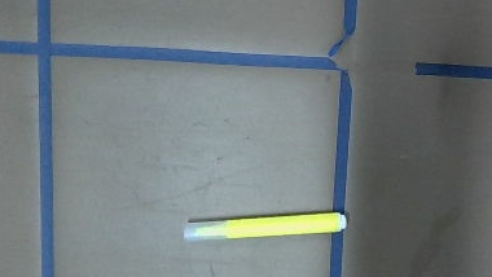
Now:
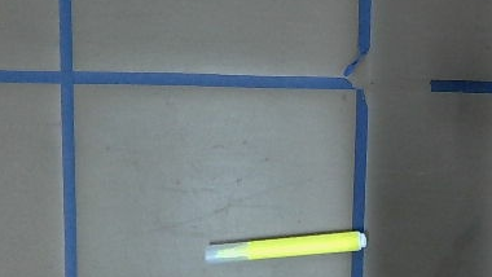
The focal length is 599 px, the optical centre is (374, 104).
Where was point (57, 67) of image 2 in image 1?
[34, 38]
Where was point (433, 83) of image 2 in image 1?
[418, 66]
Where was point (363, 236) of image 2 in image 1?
[343, 217]
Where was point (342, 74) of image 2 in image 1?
[327, 54]
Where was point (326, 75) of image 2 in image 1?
[311, 55]
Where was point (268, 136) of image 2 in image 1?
[250, 115]
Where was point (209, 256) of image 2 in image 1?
[188, 234]
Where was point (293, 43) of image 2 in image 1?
[277, 21]
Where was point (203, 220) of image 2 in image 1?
[183, 198]
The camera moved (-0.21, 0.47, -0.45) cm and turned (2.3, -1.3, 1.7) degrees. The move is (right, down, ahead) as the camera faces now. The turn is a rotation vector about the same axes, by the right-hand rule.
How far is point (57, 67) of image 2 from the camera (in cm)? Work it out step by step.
In image 1: (34, 38)
Lens distortion: small
Corrected for the turn = (34, 38) rotated by (-2.3, 1.3, -1.7) degrees = (51, 73)
Disparity in x = 51 - 57 = -6 px, too small to triangulate
Estimated depth ≈ 48.2 cm
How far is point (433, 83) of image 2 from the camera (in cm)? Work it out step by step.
In image 1: (418, 66)
Lens distortion: small
Corrected for the turn = (418, 66) rotated by (-2.3, 1.3, -1.7) degrees = (431, 89)
Disparity in y = 89 - 83 = 6 px, too small to triangulate
Estimated depth ≈ 49.3 cm
